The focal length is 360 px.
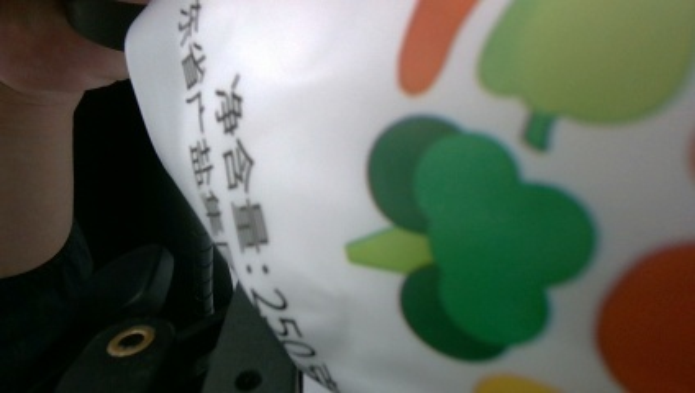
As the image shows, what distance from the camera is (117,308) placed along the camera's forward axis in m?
0.238

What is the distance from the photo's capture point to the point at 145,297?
0.808 ft

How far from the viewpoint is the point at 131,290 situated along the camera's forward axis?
248mm
